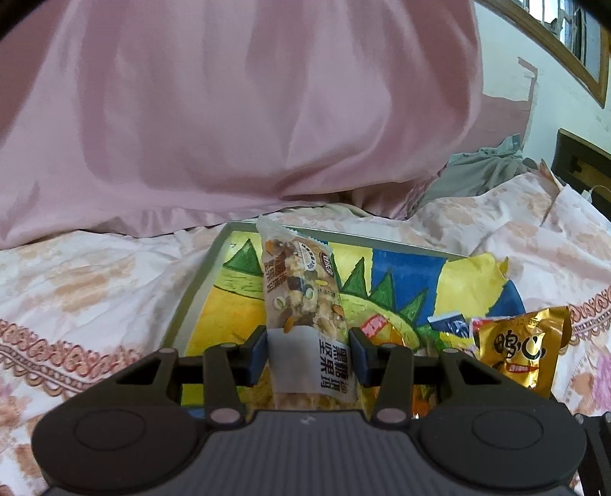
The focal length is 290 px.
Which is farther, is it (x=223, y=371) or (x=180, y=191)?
(x=180, y=191)

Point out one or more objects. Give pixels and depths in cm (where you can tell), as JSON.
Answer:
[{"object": "colourful tray", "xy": [213, 289], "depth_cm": 28.2}, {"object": "clear nut-bar packet", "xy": [302, 289]}, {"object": "floral bedspread", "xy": [84, 289], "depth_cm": 23.3}, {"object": "yellow wrapper", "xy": [523, 348]}]

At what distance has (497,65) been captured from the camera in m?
0.438

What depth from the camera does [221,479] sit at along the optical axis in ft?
0.128

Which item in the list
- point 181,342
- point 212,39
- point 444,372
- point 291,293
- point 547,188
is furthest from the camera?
point 547,188

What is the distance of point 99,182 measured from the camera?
35.1cm

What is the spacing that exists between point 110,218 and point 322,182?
34.0 cm

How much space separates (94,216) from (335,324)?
0.390 m

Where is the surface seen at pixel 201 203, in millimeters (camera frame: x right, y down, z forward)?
(-172, -97, 422)

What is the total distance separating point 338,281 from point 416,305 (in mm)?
93

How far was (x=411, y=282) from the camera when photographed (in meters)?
0.321

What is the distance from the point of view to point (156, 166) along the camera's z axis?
0.373 metres

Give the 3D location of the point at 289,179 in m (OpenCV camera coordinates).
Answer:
(-0.032, -0.139, 0.449)

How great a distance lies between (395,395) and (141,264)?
0.294 metres

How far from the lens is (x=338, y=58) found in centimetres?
32.5

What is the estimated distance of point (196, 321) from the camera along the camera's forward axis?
248 mm

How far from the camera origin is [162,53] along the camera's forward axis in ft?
0.865

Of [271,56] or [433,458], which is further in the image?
[271,56]
